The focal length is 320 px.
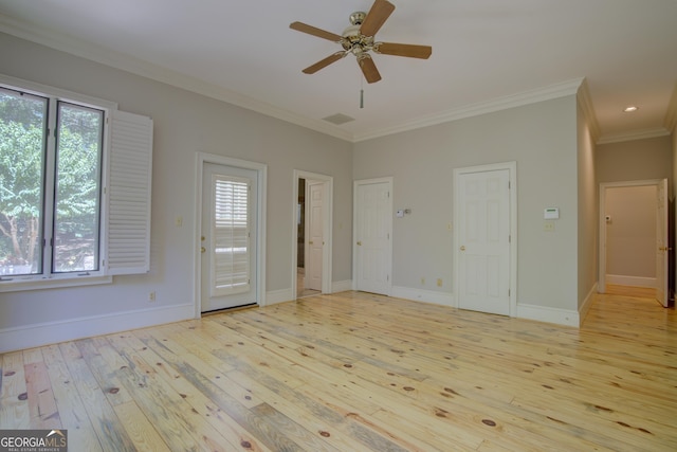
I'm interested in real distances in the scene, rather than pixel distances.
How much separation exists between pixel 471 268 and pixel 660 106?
12.2 ft

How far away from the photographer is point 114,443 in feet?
5.86

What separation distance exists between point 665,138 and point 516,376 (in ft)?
20.2

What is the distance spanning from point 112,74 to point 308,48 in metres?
2.24

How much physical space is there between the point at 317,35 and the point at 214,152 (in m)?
2.45

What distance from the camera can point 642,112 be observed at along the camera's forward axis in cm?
510

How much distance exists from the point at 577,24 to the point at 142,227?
16.1 feet

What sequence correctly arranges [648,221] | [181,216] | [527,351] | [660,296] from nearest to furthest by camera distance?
[527,351]
[181,216]
[660,296]
[648,221]

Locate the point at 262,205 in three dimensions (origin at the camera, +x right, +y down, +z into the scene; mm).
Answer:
(-1184, -315, 5027)

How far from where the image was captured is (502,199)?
4.68 metres

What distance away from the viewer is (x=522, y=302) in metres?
4.48

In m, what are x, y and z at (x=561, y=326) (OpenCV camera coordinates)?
(2.84, 1.28, 4.09)

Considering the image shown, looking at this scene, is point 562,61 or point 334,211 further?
point 334,211

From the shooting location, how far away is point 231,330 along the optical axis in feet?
12.5

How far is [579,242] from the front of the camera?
4.17 m

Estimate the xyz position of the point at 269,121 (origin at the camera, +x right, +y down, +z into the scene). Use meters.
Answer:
(-1.11, -1.67, 5.12)

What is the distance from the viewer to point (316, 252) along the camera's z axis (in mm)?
6398

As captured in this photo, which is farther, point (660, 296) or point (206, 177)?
point (660, 296)

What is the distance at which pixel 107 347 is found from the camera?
3.19 meters

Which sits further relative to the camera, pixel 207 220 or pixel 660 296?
pixel 660 296

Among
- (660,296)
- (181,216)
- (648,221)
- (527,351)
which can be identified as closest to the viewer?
(527,351)

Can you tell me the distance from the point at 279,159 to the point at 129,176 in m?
2.22

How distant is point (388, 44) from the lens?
9.02ft
